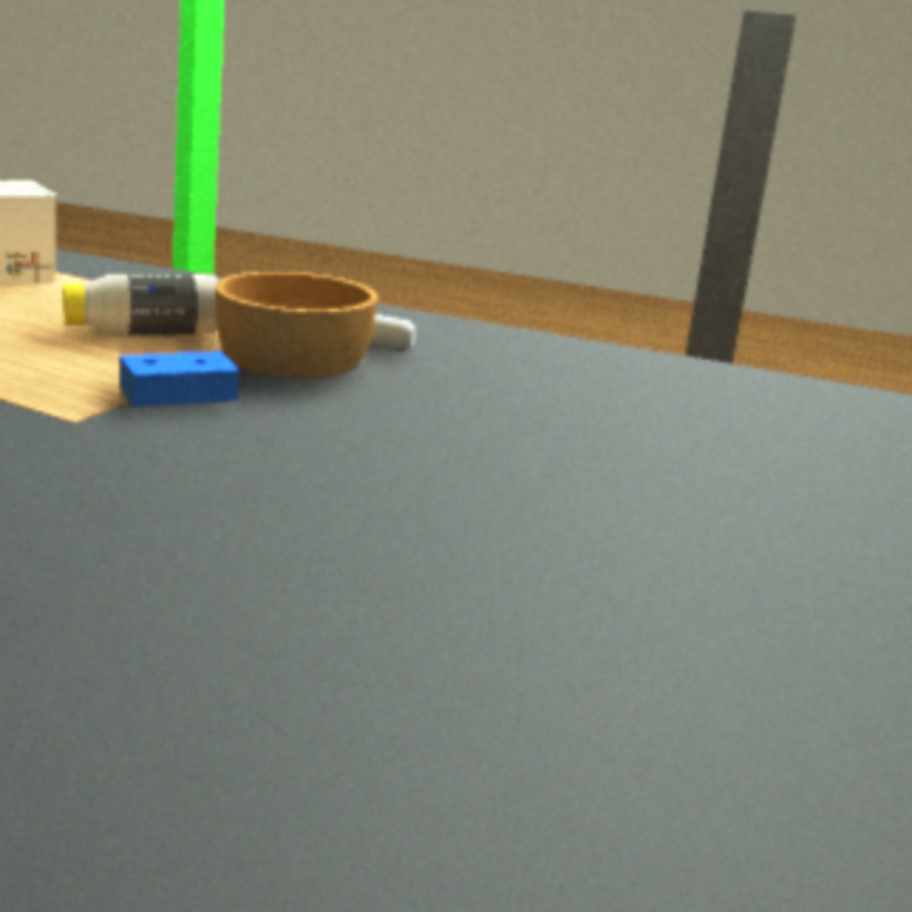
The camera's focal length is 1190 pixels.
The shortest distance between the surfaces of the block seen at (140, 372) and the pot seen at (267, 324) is 1.0 inches.
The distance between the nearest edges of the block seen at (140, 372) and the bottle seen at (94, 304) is 3.5 inches.
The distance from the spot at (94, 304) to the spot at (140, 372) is 5.4 inches.
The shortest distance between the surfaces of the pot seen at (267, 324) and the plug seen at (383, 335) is 0.4 inches.
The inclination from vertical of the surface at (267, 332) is 5 degrees.
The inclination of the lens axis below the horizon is 21 degrees.
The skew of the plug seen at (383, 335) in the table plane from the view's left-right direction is 16 degrees.
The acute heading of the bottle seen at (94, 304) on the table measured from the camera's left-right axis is 21 degrees.
